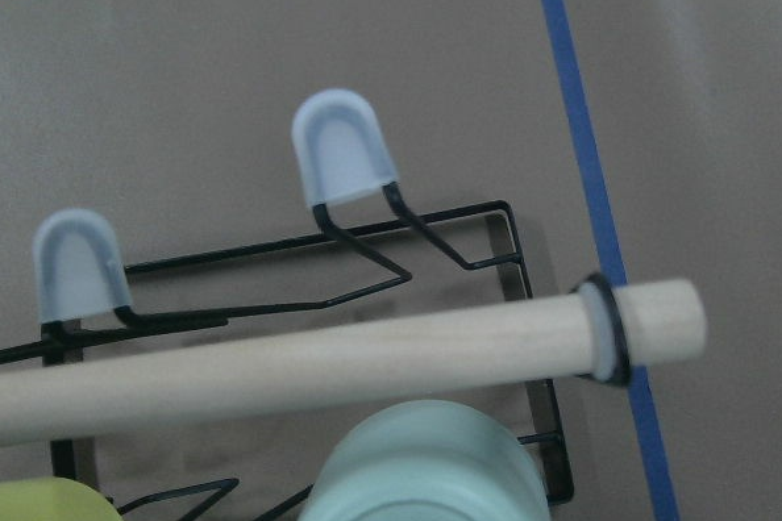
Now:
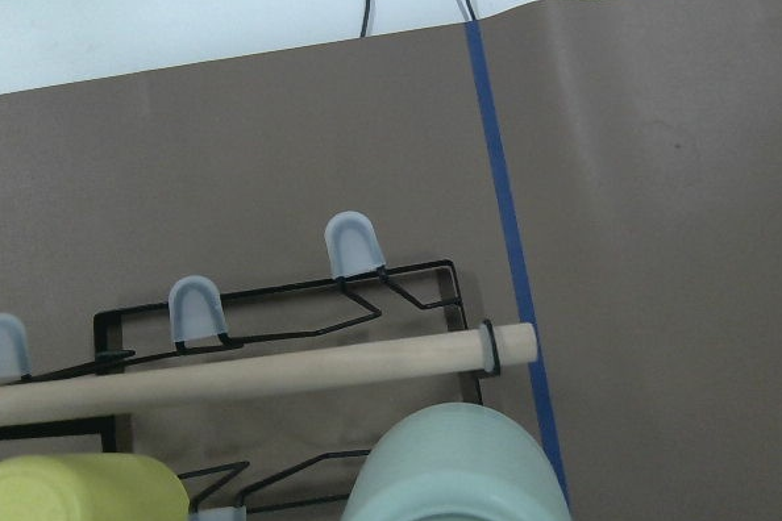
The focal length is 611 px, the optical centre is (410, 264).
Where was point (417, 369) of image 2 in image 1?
[459, 373]
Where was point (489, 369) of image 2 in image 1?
[603, 372]
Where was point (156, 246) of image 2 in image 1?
[119, 196]
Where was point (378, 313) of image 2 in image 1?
[407, 276]
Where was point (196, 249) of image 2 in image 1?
[170, 198]
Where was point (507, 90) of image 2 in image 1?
out of view
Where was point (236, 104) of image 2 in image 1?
[217, 8]
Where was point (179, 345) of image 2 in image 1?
[54, 328]
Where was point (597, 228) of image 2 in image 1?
[712, 152]
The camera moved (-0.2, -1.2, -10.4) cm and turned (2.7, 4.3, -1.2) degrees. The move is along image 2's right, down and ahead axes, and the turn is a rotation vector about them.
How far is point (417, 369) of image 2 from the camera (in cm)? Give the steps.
In image 1: (459, 373)
Lens distortion: small
With the camera's turn undone = (459, 373) rotated by (-2.7, -4.3, 1.2) degrees = (411, 403)
Parallax in y = 403 - 369 = 34 px
Pixels from centre = 403 - 264 = 139 px
Depth = (focal length * move down - pixels from centre * move ahead) / parallax = (611 * (-1.2) - 139 * (-10.4)) / 34 = (-733.2 - (-1445.6)) / 34 = 712.4 / 34 = 21.0 cm
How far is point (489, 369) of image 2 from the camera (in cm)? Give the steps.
In image 1: (603, 372)
Lens distortion: small
With the camera's turn undone = (603, 372) rotated by (-2.7, -4.3, 1.2) degrees = (553, 403)
Parallax in x = 553 - 489 = 64 px
Pixels from centre = 553 - 410 = 143 px
Depth = (focal length * move right - pixels from centre * move ahead) / parallax = (611 * (-0.2) - 143 * (-10.4)) / 64 = (-122.2 - (-1487.2)) / 64 = 1365 / 64 = 21.3 cm
